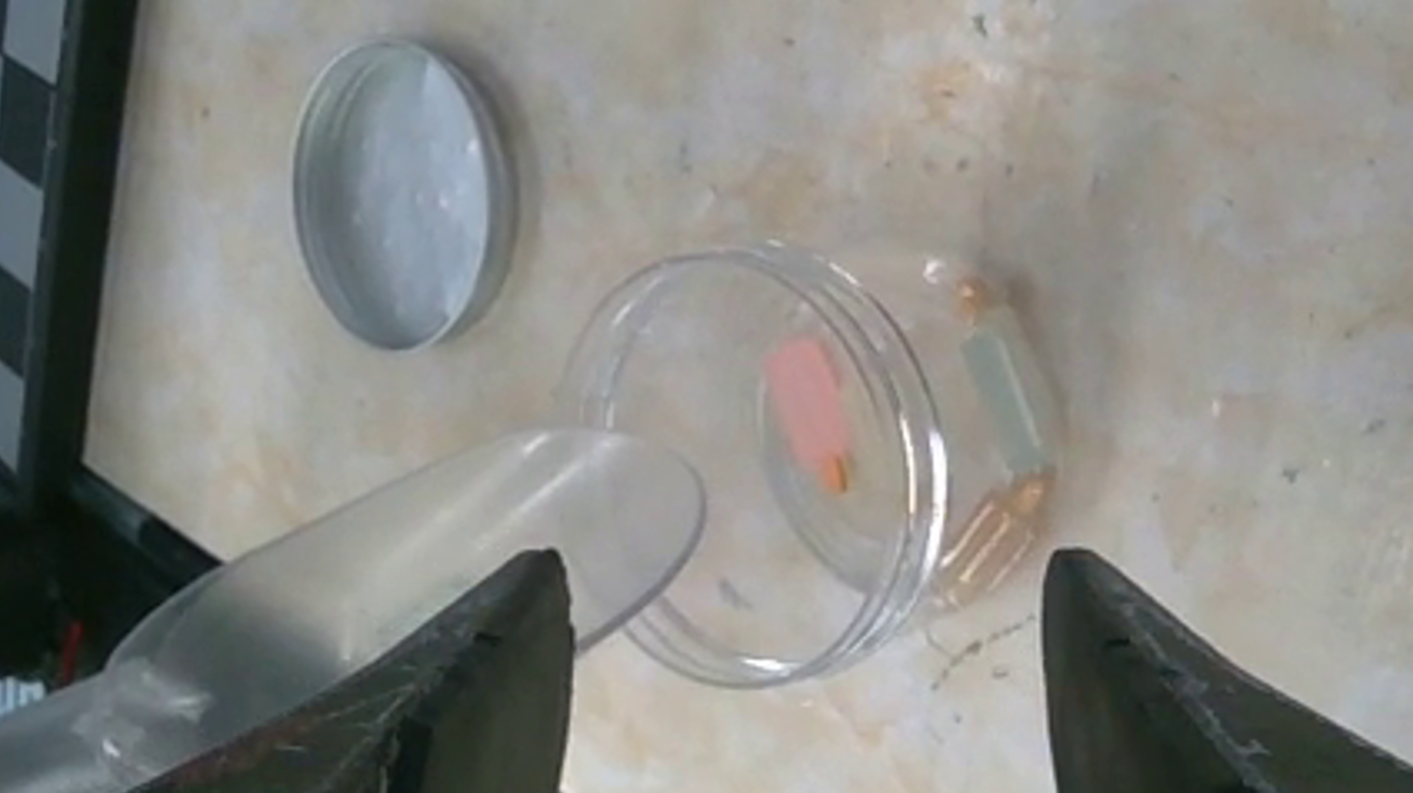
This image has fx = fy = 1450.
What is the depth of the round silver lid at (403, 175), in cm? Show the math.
Real size ~ 8.6 cm
Opposite edges: (403, 41), (403, 351)
Size in pixels = 351 - 41 = 310 px
Distance = focal length * real size / size in pixels = 1450 * 8.6 / 310 = 40.2 cm
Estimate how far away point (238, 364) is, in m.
0.463
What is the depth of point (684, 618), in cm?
34.4
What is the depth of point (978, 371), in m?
0.293
